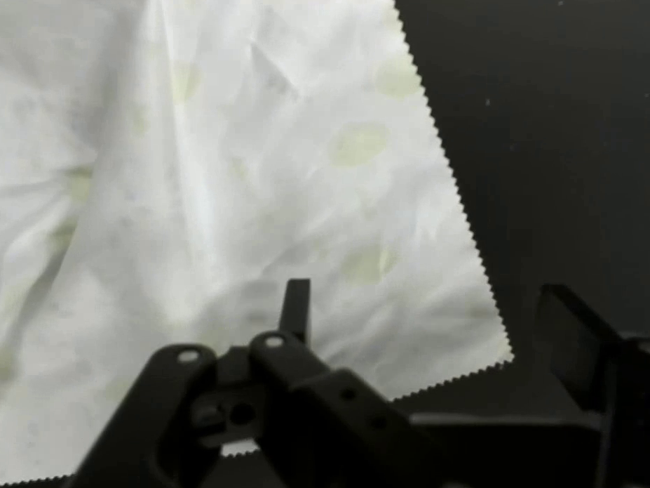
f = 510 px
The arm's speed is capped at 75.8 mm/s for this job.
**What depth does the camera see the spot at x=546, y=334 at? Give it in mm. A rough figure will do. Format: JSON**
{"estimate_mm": 154}

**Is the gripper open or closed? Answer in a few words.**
It is open

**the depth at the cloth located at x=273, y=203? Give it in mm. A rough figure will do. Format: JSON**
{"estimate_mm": 168}

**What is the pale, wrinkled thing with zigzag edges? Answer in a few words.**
A piece of cloth

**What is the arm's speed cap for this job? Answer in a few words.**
75.8 mm/s

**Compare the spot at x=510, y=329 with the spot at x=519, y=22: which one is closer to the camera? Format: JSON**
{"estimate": "spot at x=519, y=22"}

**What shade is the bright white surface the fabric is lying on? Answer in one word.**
Black

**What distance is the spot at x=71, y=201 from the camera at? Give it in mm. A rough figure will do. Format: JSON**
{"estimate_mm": 166}

